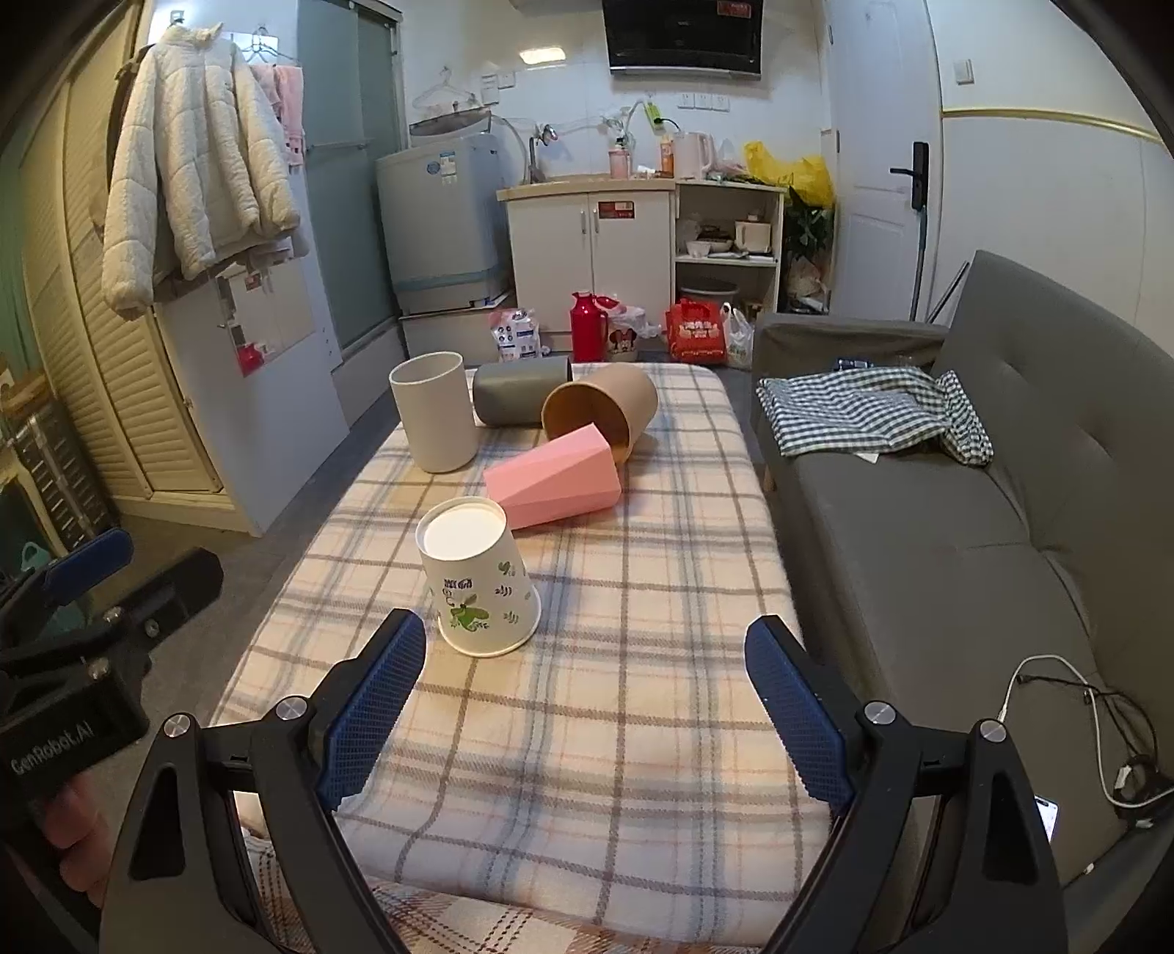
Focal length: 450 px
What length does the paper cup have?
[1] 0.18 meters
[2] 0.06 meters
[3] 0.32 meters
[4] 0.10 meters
4
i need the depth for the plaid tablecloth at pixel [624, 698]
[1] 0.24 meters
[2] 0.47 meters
1
